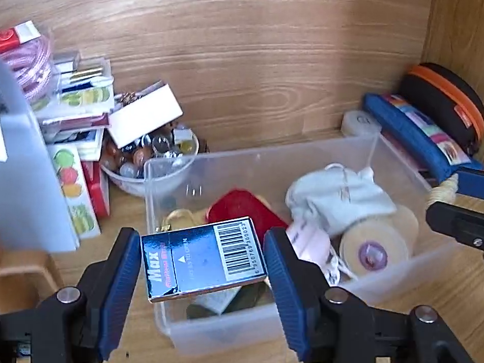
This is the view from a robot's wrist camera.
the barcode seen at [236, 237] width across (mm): 14
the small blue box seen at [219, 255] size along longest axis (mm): 45
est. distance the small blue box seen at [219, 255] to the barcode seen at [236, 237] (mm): 10
